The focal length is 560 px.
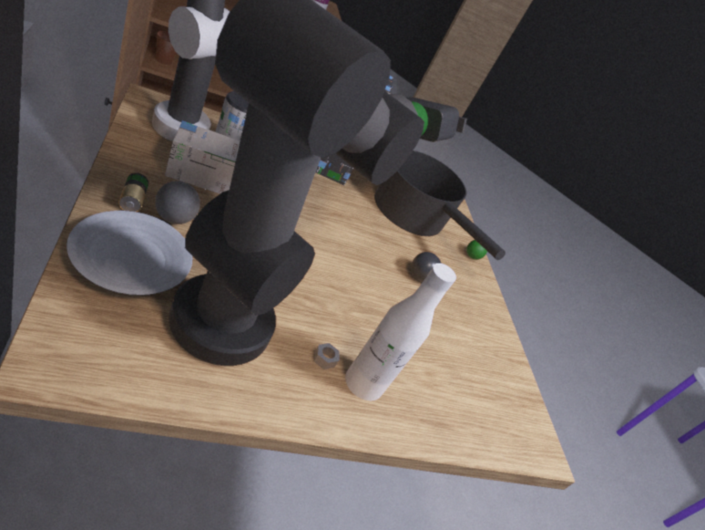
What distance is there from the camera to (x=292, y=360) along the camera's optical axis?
773mm

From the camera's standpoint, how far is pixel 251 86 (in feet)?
1.570

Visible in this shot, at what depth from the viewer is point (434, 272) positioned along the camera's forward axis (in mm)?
653

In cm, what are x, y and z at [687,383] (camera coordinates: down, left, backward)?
(45.6, -129.0, -214.7)

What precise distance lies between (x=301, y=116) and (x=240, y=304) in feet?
0.971

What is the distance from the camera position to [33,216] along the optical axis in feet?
6.304

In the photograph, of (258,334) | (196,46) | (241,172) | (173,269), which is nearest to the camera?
(241,172)

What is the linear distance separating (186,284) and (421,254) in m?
0.437

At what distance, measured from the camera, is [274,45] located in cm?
45.4

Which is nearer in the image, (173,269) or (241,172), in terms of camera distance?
(241,172)

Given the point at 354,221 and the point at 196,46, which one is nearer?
the point at 196,46

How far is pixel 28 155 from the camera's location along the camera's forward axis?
83.57 inches

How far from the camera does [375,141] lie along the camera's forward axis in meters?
0.692

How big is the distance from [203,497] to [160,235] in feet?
3.097

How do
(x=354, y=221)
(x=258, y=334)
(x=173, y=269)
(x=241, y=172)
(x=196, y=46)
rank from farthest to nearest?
(x=354, y=221)
(x=196, y=46)
(x=173, y=269)
(x=258, y=334)
(x=241, y=172)

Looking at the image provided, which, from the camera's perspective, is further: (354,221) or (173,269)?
(354,221)

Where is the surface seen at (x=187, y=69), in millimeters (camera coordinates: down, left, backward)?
(-335, 284, -952)

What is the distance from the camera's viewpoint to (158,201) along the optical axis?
2.730 feet

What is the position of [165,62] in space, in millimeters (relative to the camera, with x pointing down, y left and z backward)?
(-800, 741, -2195)

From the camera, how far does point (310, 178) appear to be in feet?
1.861

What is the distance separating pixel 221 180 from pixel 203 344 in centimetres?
35.9

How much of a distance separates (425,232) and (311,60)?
0.723 metres

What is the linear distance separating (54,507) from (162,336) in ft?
2.989
